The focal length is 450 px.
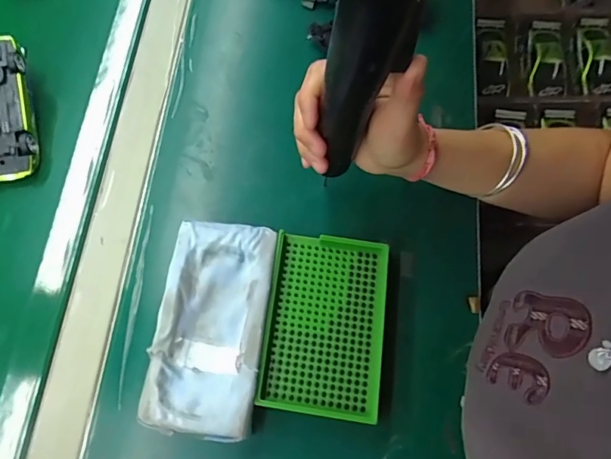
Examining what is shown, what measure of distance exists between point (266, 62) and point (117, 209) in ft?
0.686

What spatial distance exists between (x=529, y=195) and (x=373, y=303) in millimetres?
164

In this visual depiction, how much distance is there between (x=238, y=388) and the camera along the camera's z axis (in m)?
0.330

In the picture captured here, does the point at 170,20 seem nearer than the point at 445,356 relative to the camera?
No

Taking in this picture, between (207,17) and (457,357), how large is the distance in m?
0.408

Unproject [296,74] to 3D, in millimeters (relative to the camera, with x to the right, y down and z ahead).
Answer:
(-9, -155, 457)

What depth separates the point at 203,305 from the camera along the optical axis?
359 millimetres

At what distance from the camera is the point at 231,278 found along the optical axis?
0.366 meters

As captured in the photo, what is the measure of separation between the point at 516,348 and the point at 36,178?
424mm

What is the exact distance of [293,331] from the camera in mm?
363

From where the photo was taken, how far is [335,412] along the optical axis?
34.2cm

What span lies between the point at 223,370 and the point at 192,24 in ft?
1.155

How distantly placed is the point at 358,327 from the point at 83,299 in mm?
230

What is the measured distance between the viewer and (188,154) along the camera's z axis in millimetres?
422

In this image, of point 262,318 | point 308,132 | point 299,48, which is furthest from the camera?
point 299,48

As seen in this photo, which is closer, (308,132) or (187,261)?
(308,132)

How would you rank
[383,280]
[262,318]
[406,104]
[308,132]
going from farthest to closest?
[383,280] > [262,318] > [308,132] > [406,104]

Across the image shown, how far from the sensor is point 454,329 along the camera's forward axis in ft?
1.275

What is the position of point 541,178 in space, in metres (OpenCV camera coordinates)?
(0.193, -0.042, 0.395)

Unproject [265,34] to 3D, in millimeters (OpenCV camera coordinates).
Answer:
(-43, -202, 471)

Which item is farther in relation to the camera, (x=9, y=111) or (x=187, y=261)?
(x=9, y=111)

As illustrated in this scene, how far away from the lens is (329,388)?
35.2cm

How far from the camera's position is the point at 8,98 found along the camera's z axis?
1.289ft
